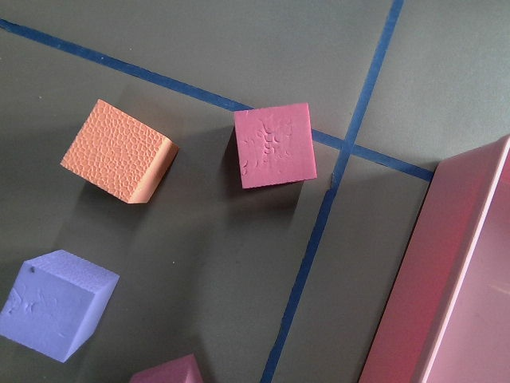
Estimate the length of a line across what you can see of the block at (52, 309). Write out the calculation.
Physical size: about 8.0 cm
Edges: (34, 348), (77, 257)
Size in the image = sqrt((77 - 34)^2 + (348 - 257)^2) = 101 px
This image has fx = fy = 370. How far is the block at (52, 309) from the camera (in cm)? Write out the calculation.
Depth = focal length * physical size / size in the image = 370 * 8.0 / 101 = 29.3 cm
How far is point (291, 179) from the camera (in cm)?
29.2
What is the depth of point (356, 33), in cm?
35.4
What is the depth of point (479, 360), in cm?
35.2
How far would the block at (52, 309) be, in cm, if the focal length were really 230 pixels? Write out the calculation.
Depth = focal length * physical size / size in the image = 230 * 8.0 / 101 = 18.2 cm
